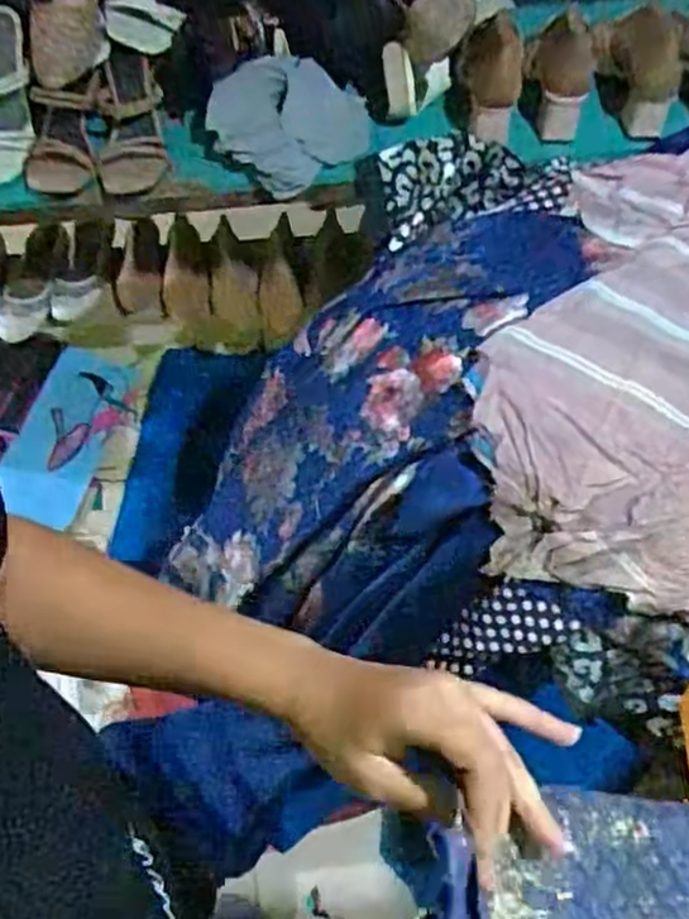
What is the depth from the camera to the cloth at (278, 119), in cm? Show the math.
Edge pixels: (237, 67), (353, 164)
Real size across the line of sight ~ 19.5 cm
Apparent size = sqrt((353 - 237)**2 + (164 - 67)**2) = 151 px
Focal length ~ 850 px
Distance from the camera = focal length * real size / apparent size = 850 * 19.5 / 151 = 109.8 cm
